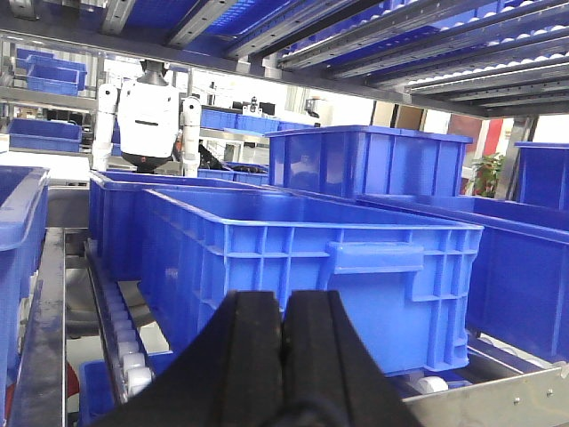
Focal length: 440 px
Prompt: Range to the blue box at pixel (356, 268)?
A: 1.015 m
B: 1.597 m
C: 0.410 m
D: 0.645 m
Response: C: 0.410 m

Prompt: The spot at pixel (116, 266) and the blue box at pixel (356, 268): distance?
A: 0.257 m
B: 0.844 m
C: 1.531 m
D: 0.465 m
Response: D: 0.465 m

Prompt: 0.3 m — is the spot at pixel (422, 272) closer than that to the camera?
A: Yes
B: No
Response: B: No

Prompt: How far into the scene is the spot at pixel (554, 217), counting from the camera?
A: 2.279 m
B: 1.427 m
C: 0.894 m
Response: C: 0.894 m

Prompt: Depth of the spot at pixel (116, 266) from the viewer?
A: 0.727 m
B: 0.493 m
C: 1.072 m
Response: A: 0.727 m

